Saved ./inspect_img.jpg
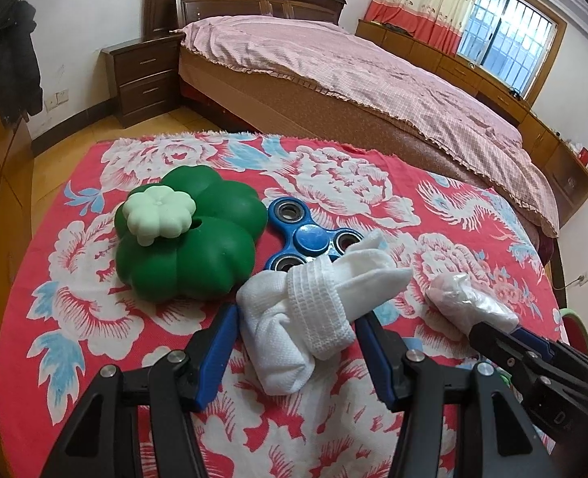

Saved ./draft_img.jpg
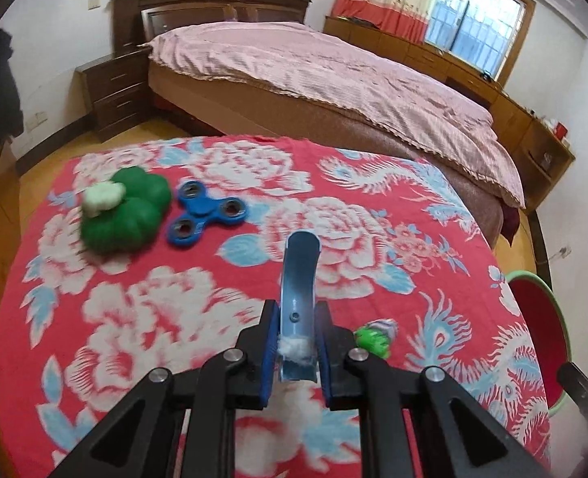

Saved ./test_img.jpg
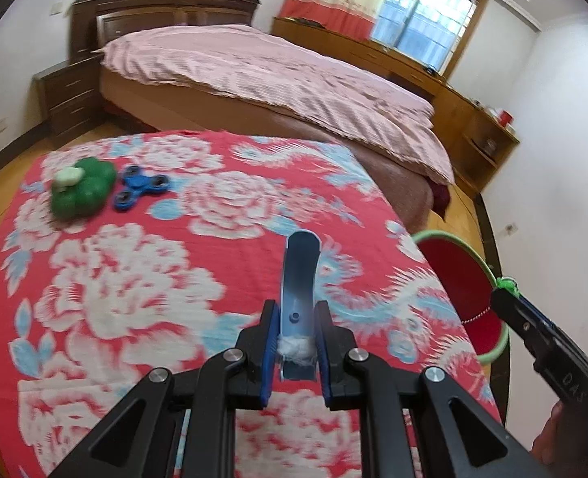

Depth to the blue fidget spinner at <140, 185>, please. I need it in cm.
That's 23 cm.
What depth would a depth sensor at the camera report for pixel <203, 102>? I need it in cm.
It's about 81 cm away.
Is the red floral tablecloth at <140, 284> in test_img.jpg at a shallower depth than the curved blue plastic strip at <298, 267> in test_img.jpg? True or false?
False.
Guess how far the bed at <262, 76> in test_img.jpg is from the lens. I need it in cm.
Depth: 81 cm.
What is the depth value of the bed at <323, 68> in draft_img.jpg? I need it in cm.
Roughly 83 cm from the viewpoint.
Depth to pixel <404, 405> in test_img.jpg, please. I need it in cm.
It's roughly 6 cm from the lens.
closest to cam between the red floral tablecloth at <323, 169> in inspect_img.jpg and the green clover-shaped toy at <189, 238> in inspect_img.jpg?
That's the green clover-shaped toy.
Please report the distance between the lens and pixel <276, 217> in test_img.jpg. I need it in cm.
Depth: 27 cm.
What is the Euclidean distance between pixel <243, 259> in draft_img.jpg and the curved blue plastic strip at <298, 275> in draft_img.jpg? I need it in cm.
About 8 cm apart.
